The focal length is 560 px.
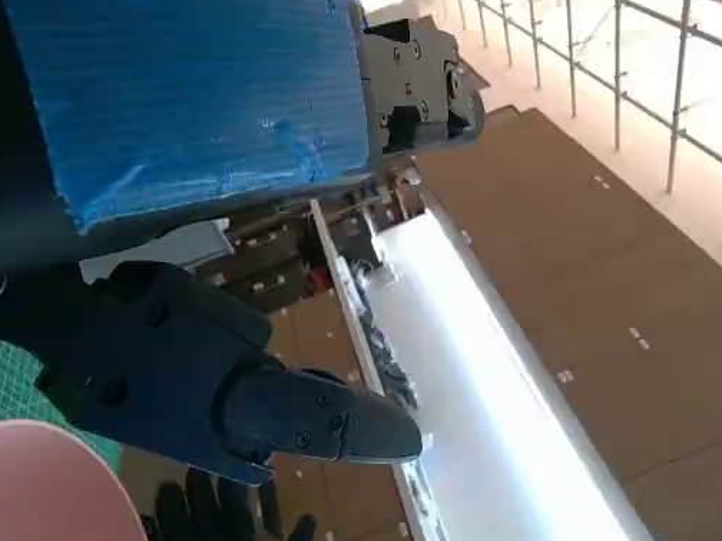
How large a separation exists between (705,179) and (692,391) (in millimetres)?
1566

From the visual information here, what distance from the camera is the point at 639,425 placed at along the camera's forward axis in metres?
1.977

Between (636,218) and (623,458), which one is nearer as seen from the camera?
(623,458)

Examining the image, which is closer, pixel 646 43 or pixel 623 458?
pixel 623 458

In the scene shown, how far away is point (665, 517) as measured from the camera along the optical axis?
1742mm

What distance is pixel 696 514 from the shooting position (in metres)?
1.717

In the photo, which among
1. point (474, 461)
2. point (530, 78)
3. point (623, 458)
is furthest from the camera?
point (530, 78)

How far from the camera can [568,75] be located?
4.001 meters

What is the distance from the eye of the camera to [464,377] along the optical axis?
279.8 centimetres

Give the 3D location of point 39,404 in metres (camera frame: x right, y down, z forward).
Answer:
(-0.283, 0.118, 0.497)

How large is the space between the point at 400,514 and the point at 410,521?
50mm

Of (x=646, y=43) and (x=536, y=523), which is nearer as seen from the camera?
(x=536, y=523)

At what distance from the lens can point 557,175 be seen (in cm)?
310.3

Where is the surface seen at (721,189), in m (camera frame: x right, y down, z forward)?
(1.940, -0.436, 2.948)

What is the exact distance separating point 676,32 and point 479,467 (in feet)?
8.178

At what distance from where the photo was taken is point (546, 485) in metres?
2.302

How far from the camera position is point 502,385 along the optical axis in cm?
269.8

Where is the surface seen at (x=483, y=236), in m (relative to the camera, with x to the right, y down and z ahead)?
(0.648, -0.177, 2.957)

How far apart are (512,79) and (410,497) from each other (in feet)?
11.327

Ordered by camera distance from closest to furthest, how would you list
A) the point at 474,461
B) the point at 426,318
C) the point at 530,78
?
the point at 474,461 < the point at 426,318 < the point at 530,78

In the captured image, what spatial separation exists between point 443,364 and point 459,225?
2.512 ft

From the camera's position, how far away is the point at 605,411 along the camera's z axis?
6.769 feet

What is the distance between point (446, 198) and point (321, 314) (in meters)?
1.005
